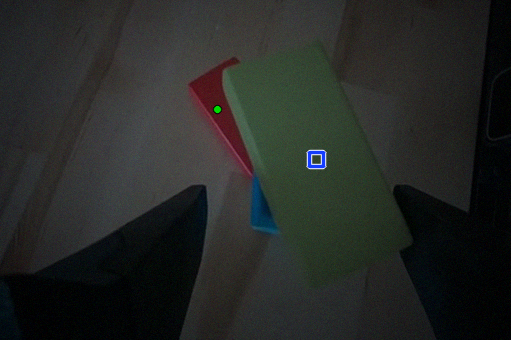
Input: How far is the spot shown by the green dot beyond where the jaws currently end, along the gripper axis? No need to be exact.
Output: Approx. 9 cm.
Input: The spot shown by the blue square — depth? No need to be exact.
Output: Approx. 9 cm.
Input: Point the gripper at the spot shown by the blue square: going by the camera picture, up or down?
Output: Up.
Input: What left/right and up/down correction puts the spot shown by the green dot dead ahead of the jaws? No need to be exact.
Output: 4 cm to the left, 0 cm up.
